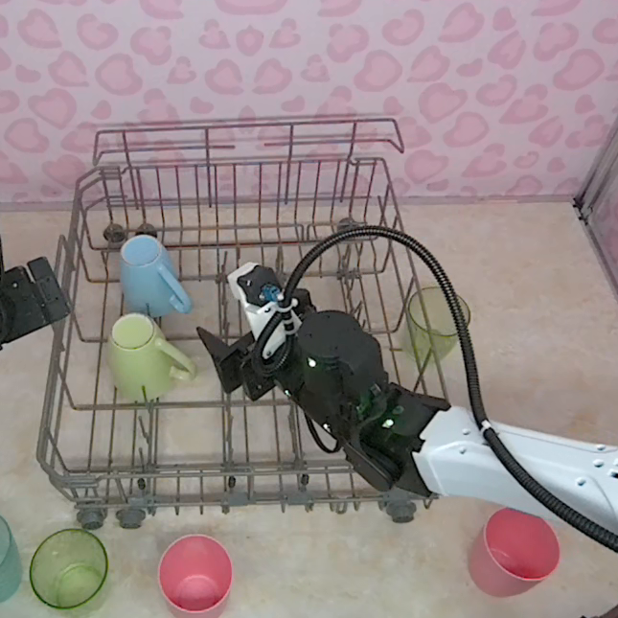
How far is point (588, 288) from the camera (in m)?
1.120
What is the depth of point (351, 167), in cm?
107.0
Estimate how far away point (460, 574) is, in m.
0.846
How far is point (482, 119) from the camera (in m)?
1.146
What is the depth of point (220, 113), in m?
1.122
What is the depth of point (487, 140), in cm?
117.0
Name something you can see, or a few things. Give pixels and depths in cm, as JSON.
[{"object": "green transparent plastic cup", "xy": [69, 567], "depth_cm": 84.6}]
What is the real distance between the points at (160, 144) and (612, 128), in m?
0.728
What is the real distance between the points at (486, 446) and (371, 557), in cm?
36.1
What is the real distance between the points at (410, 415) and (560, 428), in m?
0.454
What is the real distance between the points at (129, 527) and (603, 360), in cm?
71.0
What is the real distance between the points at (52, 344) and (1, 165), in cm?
45.3
